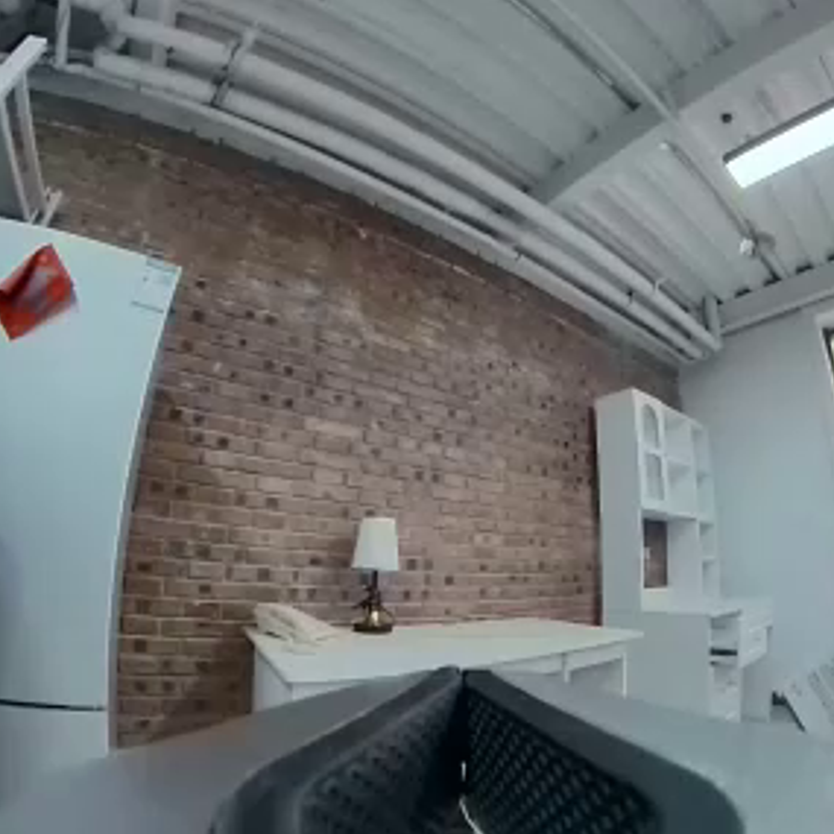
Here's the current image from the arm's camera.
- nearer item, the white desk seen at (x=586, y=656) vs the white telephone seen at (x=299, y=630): white telephone
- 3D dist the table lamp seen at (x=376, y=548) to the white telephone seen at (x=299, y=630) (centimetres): 37.1
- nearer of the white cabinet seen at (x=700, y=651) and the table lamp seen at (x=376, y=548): table lamp
